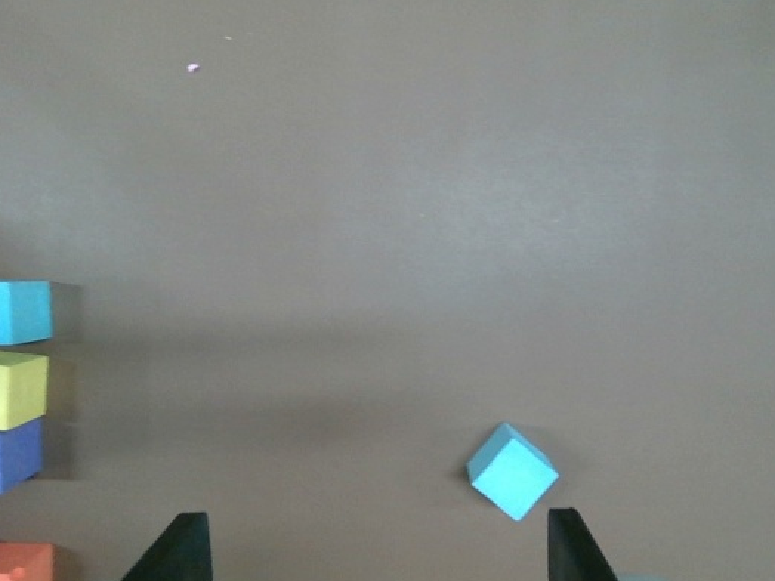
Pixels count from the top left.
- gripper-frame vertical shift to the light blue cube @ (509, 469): Down: 0.138m.
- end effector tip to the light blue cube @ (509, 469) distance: 0.408m.
